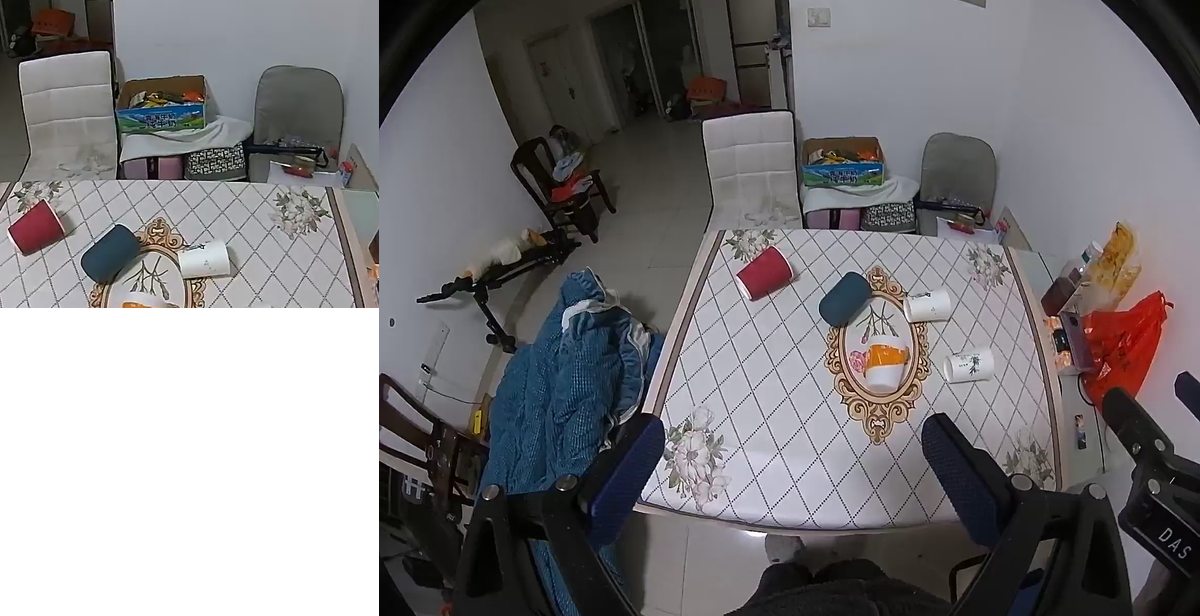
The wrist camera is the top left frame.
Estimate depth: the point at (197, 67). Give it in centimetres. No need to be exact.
143 cm
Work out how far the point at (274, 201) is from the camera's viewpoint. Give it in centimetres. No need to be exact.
80 cm
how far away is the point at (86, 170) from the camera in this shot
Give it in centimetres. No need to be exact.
135 cm
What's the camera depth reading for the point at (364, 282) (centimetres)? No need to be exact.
61 cm
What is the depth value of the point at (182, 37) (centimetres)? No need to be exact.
136 cm
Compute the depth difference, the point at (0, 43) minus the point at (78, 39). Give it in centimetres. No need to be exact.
60 cm
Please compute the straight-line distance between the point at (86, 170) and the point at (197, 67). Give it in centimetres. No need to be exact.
61 cm
